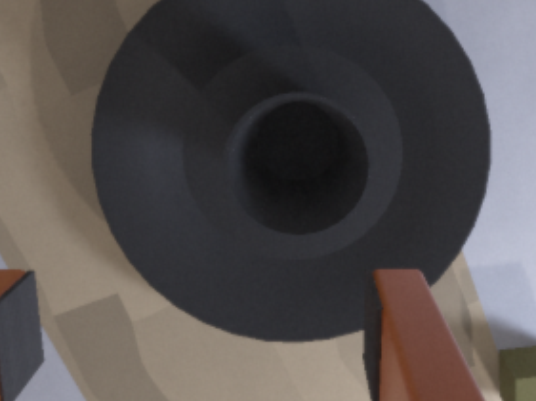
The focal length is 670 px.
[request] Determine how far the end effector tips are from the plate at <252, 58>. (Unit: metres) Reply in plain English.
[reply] 0.317 m from the fingertips.
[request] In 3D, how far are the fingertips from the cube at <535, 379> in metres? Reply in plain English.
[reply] Looks like 0.389 m.
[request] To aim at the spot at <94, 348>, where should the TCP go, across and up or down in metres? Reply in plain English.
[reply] The offset is 0.132 m left and 0.173 m down.
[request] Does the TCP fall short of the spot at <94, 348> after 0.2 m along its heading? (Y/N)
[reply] Y
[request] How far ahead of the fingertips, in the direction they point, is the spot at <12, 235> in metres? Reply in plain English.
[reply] 0.322 m more.
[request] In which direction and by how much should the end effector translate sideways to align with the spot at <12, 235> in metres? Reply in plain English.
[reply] About 0.181 m left, I think.
